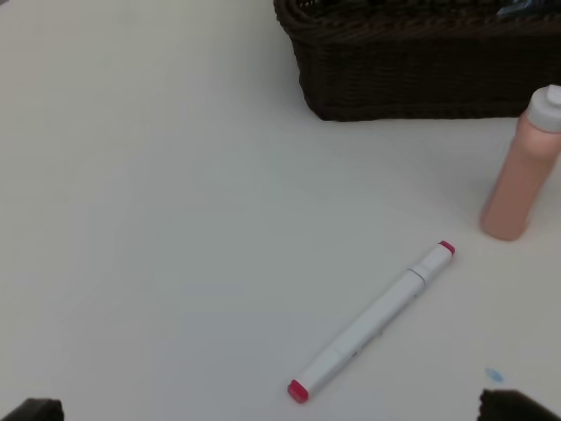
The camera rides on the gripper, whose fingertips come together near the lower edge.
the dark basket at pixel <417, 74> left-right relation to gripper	Right.
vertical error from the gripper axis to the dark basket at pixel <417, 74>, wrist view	Up by 16 mm.
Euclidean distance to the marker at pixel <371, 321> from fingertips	268 mm.
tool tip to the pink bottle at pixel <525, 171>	308 mm.
